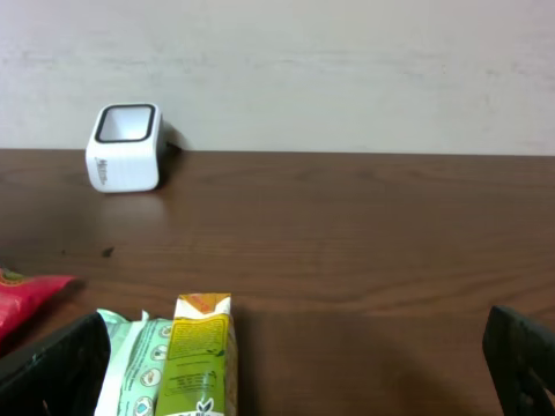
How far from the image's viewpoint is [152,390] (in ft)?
0.726

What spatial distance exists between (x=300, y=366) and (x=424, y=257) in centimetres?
18.1

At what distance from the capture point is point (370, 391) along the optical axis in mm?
254

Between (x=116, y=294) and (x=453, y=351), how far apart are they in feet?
0.940

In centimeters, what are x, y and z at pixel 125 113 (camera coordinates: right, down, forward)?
(-21.0, -13.1, 52.5)

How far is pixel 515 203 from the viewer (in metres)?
0.460

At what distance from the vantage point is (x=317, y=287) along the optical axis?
34.2cm

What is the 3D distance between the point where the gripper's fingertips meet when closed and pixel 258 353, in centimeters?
20.3

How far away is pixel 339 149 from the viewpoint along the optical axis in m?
0.609

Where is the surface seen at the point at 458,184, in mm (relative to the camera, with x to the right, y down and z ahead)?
(250, -33, 508)

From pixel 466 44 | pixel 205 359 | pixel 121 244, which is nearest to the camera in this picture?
pixel 205 359

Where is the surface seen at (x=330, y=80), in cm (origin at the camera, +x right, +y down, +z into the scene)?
(7.9, -19.0, 55.3)

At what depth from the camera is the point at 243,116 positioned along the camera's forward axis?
1.936ft

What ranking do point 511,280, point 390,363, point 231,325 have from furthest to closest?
point 511,280, point 390,363, point 231,325

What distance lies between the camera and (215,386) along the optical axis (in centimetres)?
20.0

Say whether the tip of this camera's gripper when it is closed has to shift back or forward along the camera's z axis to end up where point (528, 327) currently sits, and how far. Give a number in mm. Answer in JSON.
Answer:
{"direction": "back", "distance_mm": 18}

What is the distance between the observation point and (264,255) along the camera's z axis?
1.259 feet

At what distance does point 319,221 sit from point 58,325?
272 mm

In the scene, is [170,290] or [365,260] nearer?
[170,290]

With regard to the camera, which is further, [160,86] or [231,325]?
[160,86]

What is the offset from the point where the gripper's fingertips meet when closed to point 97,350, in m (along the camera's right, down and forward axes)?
(-0.046, 0.000, -0.005)

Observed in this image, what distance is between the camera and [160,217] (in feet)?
1.472

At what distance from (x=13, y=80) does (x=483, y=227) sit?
0.697m

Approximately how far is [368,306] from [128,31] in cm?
49.3

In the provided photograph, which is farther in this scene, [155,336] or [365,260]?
[365,260]

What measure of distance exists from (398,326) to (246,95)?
40.9 cm

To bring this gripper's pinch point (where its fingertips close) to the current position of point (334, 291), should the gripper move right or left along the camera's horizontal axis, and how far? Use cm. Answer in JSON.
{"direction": "right", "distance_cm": 4.9}
